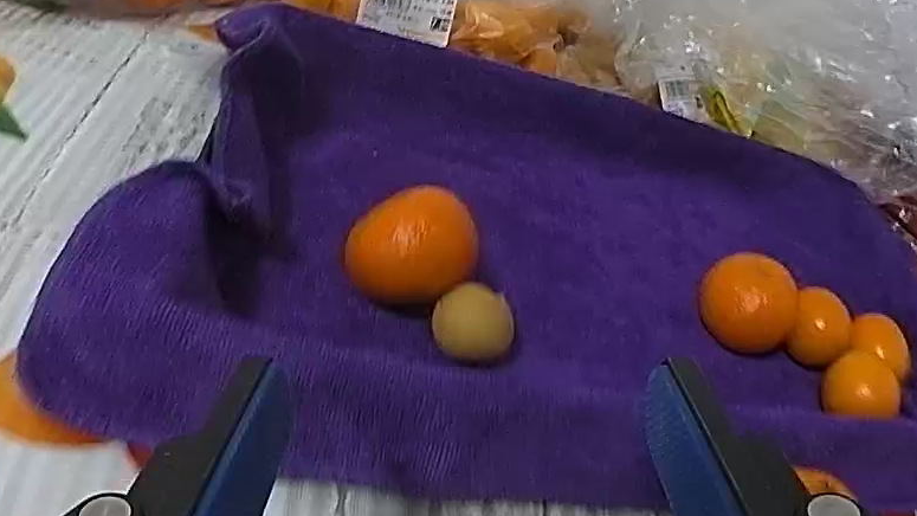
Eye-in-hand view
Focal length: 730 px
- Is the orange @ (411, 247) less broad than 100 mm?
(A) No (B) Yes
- B
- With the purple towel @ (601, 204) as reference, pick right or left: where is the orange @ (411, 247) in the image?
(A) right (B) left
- B
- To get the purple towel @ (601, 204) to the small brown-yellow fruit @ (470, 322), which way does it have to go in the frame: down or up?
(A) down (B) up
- A
